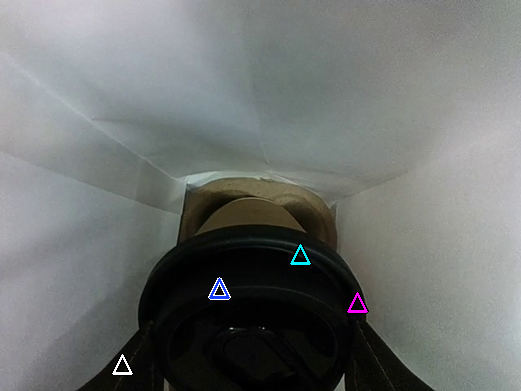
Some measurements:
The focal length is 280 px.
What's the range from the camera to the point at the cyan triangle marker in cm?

The depth is 8.5cm.

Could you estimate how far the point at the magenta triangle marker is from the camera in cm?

8.8cm from the camera.

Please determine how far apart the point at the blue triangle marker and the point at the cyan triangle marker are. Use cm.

Just about 2.7cm.

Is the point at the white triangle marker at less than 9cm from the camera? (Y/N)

Y

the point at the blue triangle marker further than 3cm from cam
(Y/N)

Y

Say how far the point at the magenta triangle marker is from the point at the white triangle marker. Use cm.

Close to 7.7cm.

